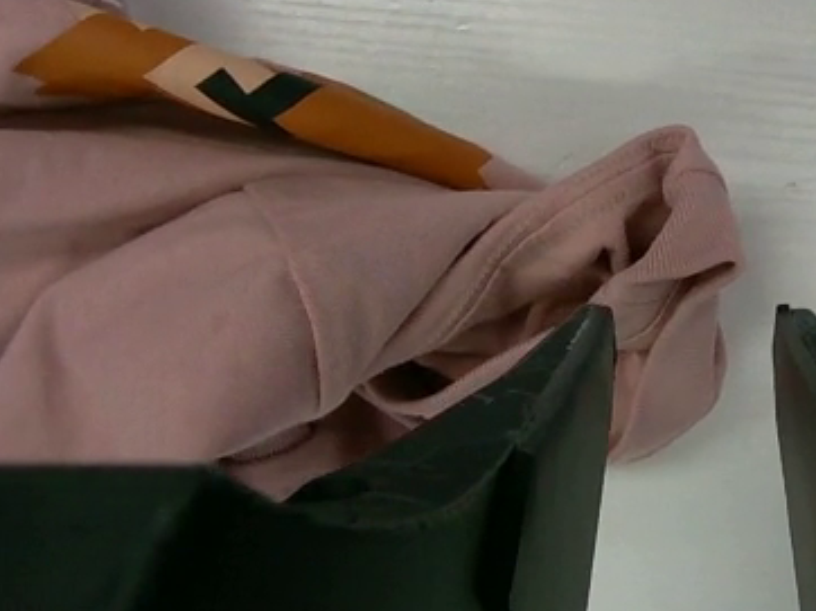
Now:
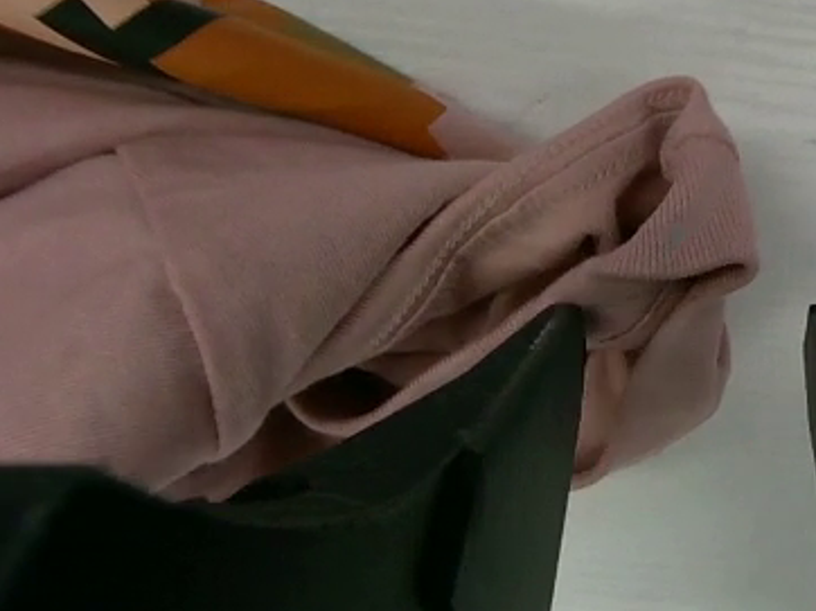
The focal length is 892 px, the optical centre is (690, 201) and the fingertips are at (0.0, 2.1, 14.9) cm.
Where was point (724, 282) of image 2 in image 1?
[713, 287]
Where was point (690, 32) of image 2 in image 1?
[687, 98]
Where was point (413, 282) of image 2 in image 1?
[468, 285]
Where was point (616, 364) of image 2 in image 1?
[632, 362]
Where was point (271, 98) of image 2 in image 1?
[359, 150]
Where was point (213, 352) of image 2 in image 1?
[320, 325]
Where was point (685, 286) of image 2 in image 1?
[686, 288]
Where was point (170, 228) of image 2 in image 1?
[289, 236]
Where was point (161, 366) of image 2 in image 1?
[283, 333]
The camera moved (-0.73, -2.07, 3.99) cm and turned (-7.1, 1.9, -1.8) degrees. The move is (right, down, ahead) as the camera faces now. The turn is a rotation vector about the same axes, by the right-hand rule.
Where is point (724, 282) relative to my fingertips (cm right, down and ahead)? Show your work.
Same point in image 1: (713, 287)
Lens distortion: small
Without the rotation = (713, 287) rotated by (7.1, -1.9, 1.8) degrees = (682, 176)
Parallax in y = 176 - 282 = -106 px
Pixels from centre = 176 - 201 = -25 px
Depth = (focal length * move down - pixels from centre * move ahead) / parallax = (892 * (-2.07) - (-25) * 3.99) / (-106) = (-1846.44 - (-99.75)) / (-106) = -1746.69 / (-106) = 16.5 cm
Right of the camera = (x - centre x) * depth / focal length = (724 - 690) * 16.5 / 892 = 0.6 cm
Down from the camera = (y - centre y) * depth / focal length = (282 - 201) * 16.5 / 892 = 1.5 cm
From the fingertips = (right, down, depth) - fingertips = (0.6, 1.5, 16.5) - (0.0, 2.1, 14.9) = (0.6, -0.6, 1.6) cm
Between the fingers? maybe
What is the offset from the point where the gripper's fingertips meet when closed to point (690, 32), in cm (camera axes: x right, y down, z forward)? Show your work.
Same point in image 1: (687, 98)
Lens distortion: small
Without the rotation = (687, 98) rotated by (7.1, -1.9, 1.8) degrees = (662, -17)
Parallax in y = -17 - 32 = -49 px
Pixels from centre = -17 - 201 = -218 px
Depth = (focal length * move down - pixels from centre * move ahead) / parallax = (892 * (-2.07) - (-218) * 3.99) / (-49) = (-1846.44 - (-869.82)) / (-49) = -976.62 / (-49) = 19.9 cm
Right of the camera = (x - centre x) * depth / focal length = (690 - 690) * 19.9 / 892 = 0.0 cm
Down from the camera = (y - centre y) * depth / focal length = (32 - 201) * 19.9 / 892 = -3.8 cm
From the fingertips = (right, down, depth) - fingertips = (0.0, -3.8, 19.9) - (0.0, 2.1, 14.9) = (0.0, -5.9, 5.0) cm
Between the fingers? no
